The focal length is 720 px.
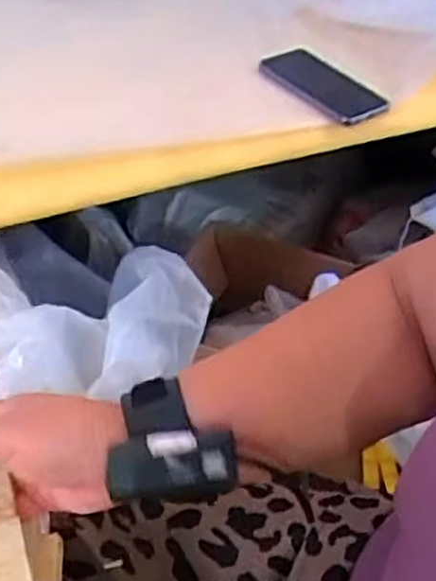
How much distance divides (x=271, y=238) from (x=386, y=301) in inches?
32.80

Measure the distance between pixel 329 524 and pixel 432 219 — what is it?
65.2cm

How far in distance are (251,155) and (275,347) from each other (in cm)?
41.3

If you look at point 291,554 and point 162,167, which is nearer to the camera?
point 291,554

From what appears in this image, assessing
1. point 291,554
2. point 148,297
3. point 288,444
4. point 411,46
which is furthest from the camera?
point 411,46

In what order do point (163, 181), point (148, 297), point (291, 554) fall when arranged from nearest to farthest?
point (291, 554) < point (148, 297) < point (163, 181)

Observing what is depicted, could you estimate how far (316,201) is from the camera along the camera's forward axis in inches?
50.97

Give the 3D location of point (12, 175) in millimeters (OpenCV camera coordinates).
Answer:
(-191, -107, 696)

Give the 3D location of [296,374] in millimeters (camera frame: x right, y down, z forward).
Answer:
(46, 49, 417)

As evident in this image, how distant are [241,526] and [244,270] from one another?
2.346 feet

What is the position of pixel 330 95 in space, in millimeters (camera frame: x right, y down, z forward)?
(132, -229, 846)

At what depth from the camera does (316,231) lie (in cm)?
130.3

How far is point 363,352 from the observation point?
413 mm

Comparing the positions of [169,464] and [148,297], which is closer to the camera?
[169,464]

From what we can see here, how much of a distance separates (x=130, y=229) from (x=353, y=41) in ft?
1.935

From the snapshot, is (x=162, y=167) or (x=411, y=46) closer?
(x=162, y=167)

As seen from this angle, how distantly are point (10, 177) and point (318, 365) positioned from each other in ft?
1.328

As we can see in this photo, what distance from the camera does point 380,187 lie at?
129.5cm

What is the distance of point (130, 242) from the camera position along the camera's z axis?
137.6 cm

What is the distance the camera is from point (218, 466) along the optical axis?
0.391 m

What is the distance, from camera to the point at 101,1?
1.023 meters

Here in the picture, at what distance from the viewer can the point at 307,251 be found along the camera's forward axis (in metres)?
1.228

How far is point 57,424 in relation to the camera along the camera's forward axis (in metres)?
0.437
